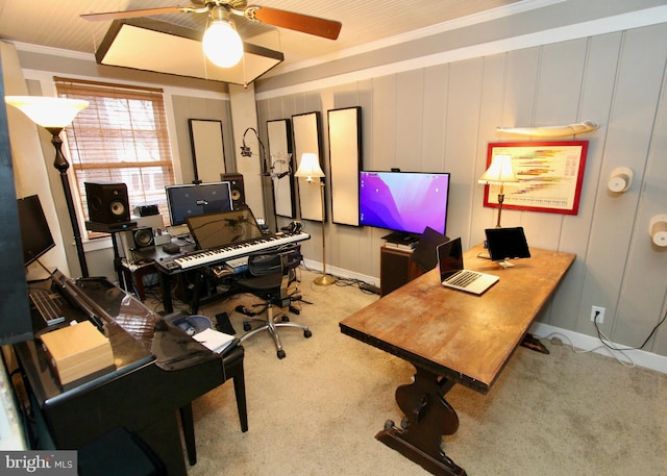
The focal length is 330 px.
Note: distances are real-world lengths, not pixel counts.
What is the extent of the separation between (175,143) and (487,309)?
3.86 m

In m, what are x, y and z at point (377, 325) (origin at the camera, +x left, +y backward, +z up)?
(-0.21, -1.56, -0.42)

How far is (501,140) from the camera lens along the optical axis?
8.65 feet

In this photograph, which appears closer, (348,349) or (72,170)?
(348,349)

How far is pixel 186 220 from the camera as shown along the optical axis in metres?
2.89

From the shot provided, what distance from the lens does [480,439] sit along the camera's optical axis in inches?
70.2

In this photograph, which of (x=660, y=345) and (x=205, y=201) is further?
(x=205, y=201)

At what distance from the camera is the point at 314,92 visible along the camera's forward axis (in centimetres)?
379

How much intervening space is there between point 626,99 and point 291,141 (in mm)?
3180

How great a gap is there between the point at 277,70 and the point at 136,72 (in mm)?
1573

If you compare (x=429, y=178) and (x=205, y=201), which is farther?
(x=205, y=201)

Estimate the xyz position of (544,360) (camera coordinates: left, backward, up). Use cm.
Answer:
(-156, -242, -91)

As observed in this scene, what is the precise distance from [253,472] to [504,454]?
1289 mm

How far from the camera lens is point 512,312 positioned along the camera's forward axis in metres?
1.64

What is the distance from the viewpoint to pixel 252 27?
2801mm

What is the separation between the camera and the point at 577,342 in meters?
2.57

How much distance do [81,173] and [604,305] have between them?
4.83m

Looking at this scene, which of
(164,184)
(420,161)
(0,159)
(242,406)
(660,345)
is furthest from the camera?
(164,184)

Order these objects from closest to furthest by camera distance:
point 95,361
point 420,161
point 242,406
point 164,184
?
point 95,361
point 242,406
point 420,161
point 164,184

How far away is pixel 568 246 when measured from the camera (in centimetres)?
249

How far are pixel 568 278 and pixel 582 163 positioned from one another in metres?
0.88

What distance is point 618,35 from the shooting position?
2.08 metres

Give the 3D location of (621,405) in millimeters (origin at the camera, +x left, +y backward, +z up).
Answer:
(-1750, -1985, -1019)
